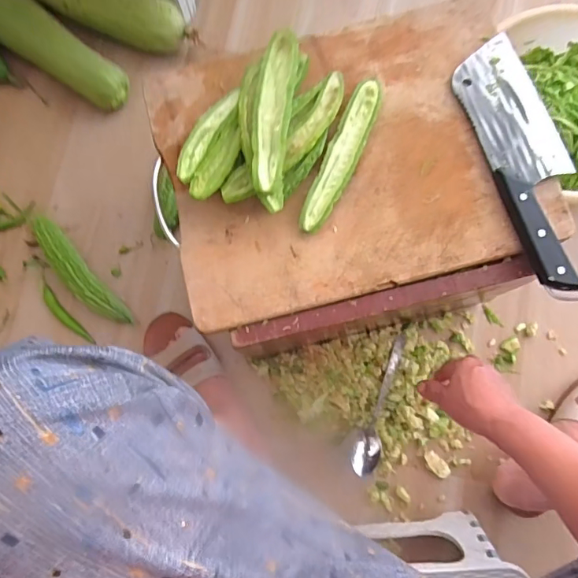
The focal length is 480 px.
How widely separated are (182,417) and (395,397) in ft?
1.339

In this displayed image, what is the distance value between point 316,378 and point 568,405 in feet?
1.102

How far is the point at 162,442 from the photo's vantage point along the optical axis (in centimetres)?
30.8

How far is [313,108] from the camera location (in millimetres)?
487

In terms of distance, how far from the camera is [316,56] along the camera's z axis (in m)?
0.522

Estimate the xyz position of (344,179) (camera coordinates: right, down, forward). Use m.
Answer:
(0.057, -0.112, 0.490)

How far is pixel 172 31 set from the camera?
2.482 ft

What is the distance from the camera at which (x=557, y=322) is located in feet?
2.268

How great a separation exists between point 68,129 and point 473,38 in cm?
61.5

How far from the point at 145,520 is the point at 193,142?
341mm

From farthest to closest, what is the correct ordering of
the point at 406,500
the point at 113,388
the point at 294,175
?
1. the point at 406,500
2. the point at 294,175
3. the point at 113,388

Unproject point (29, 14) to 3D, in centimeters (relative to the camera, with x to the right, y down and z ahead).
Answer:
(-40.8, -43.2, 75.1)

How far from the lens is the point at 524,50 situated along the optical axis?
72.6cm

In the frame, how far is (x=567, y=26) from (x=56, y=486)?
84.3cm

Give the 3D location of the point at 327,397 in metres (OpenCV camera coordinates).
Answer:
(0.055, 0.152, 0.669)

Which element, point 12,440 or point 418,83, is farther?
point 418,83

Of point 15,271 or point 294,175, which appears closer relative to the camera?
point 294,175

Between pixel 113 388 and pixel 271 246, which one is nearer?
pixel 113 388

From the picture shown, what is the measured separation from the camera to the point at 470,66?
0.509 metres

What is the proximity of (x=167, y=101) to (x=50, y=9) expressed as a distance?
1.364ft

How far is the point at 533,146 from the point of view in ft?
1.614

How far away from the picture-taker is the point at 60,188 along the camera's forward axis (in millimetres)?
759

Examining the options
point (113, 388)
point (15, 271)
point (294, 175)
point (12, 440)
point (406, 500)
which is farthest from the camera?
point (15, 271)
